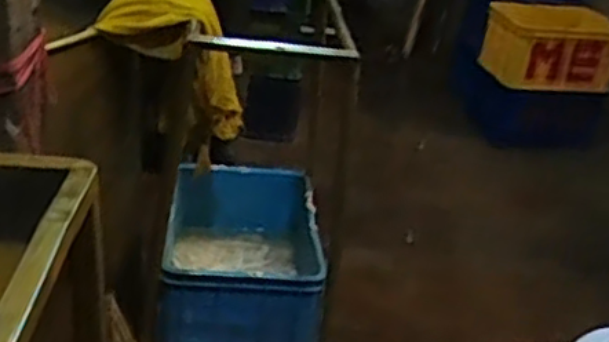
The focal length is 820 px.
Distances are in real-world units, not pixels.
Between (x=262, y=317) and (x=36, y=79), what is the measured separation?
786mm

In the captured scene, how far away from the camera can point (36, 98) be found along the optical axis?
46.89 inches

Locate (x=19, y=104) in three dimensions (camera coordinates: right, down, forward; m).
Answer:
(-0.393, -0.092, 1.135)

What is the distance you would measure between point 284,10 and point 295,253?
42.28 inches

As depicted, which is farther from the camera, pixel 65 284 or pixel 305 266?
pixel 305 266

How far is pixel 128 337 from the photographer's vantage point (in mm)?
1322

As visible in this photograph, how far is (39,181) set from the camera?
3.206 feet

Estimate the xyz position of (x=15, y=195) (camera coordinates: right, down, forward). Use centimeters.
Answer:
(-34.9, 2.9, 99.2)

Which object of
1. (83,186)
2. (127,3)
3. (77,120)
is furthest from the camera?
(77,120)

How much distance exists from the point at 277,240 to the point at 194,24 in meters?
0.741

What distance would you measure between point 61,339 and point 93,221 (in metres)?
0.153

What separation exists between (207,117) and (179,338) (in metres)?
0.476

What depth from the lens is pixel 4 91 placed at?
3.606 feet

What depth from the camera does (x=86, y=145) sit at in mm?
1721

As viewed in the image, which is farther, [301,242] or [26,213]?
[301,242]

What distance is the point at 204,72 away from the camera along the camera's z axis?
1.578 m

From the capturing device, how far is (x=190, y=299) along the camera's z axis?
1.719 meters

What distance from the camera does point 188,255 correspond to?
2.028 m

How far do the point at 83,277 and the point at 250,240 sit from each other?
1041 millimetres

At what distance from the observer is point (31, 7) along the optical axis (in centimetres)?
116.3

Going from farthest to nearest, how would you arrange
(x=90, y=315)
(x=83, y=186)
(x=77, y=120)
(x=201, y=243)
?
(x=201, y=243) > (x=77, y=120) > (x=90, y=315) > (x=83, y=186)

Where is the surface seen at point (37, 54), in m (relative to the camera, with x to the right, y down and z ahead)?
(-0.382, -0.167, 1.176)

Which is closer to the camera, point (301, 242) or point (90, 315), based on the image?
point (90, 315)
